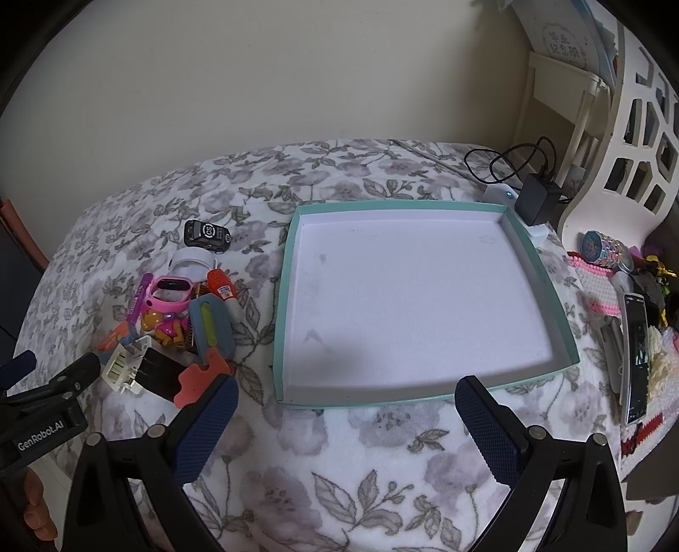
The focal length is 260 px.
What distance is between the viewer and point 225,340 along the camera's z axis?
229mm

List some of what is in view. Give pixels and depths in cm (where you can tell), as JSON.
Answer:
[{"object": "black toy car", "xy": [207, 232], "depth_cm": 27.4}, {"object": "bracelet", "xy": [605, 249]}, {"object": "empty teal tray", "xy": [293, 297], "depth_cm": 27.1}, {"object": "phone", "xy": [635, 357]}]

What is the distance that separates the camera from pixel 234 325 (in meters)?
0.263

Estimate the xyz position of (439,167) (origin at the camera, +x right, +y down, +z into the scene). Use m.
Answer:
(0.172, -0.238, 0.407)

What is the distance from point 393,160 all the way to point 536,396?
427 millimetres

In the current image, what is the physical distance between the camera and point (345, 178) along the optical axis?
0.390 meters

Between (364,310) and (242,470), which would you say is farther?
(364,310)

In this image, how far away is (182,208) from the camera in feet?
1.297

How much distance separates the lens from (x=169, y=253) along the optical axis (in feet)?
1.100

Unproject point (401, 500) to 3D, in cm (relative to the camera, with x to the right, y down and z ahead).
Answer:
(4.7, 16.5, 16.3)

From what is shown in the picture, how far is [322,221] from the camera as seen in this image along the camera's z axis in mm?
325

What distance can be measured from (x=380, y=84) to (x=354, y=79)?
2.08 inches

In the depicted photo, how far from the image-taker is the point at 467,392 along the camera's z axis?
0.302 feet

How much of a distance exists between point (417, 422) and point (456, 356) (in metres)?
0.073

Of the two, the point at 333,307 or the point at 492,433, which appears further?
the point at 333,307

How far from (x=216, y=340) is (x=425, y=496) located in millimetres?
235

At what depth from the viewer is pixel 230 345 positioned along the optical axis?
23.0cm

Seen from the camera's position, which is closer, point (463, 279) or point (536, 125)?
point (463, 279)
